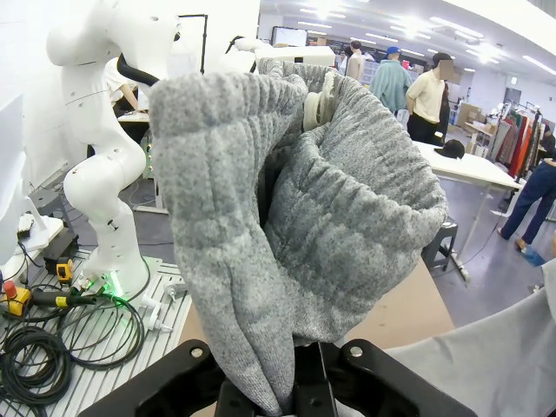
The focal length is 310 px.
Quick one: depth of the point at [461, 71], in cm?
500.8 centimeters.
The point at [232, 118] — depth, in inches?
2.6 inches.
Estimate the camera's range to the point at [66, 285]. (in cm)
74.4 centimeters.
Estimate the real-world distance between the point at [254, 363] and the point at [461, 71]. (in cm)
677.1 centimeters.
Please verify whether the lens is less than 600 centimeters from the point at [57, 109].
Yep.
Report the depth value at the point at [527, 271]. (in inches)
90.7 inches.
